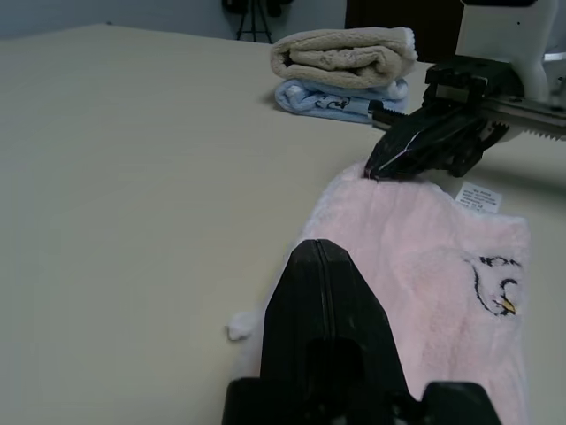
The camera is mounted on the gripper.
Q: What's the length of the vector from the towel at 433,256 to the point at 234,228? I need it in centimeters.
A: That's roughly 14.4 cm.
Q: I want to know how far the towel at 433,256 is from the camera. I need it in centimeters.
A: Maybe 16.4 cm.
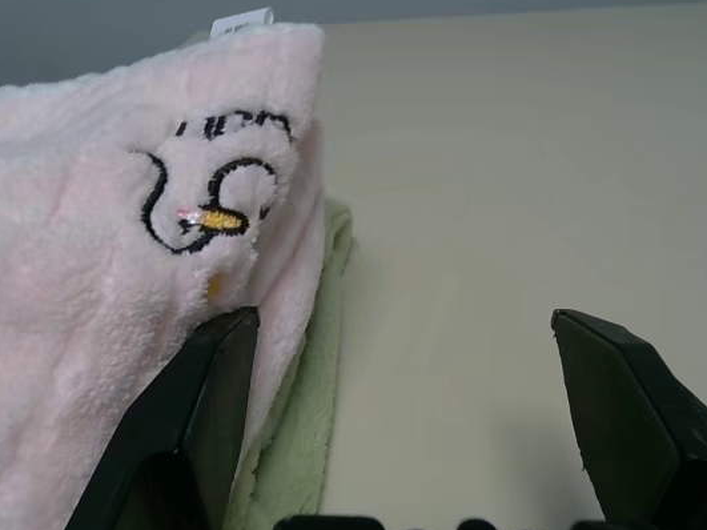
Q: What's the length of the vector from the point at 705,478 to the point at 434,376? I need it in centimeters.
A: That's roughly 10.9 cm.
Q: I want to know how far the point at 515,489 is from the camera. I need it in centimeters.
A: Maybe 13.9 cm.
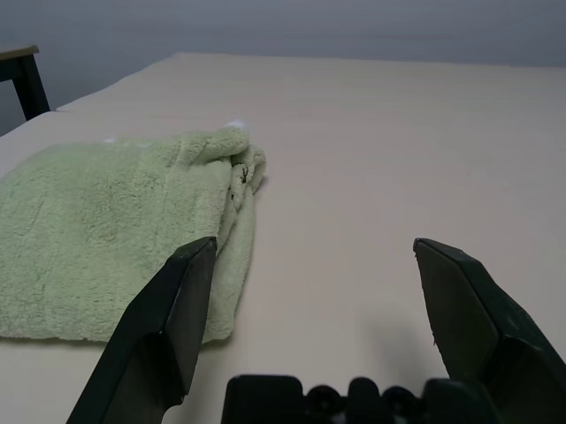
Q: What's the length of the vector from the light green towel at 107,230 to the point at 547,99? I need it in centimeters.
A: That's roughly 68.3 cm.
Q: I want to know how far the point at 63,379 is from the camera. I need it in centimeters.
A: Maybe 12.8 cm.
